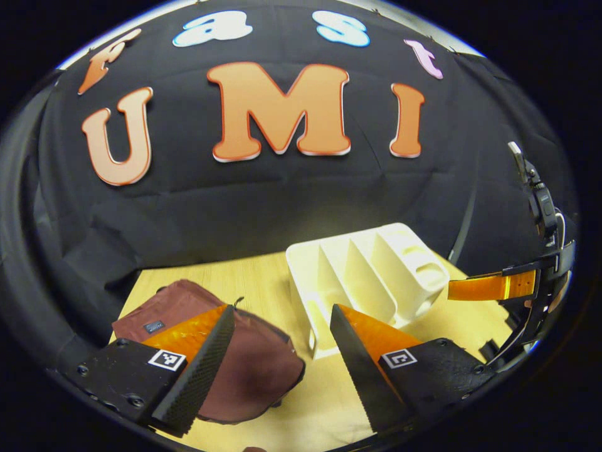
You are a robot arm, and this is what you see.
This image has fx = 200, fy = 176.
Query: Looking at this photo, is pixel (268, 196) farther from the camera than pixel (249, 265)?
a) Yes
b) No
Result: b
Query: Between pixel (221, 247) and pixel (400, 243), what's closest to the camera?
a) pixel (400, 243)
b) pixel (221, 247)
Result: a
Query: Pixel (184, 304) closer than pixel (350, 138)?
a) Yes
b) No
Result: a
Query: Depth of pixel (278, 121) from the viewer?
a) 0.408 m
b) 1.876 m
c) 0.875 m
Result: a
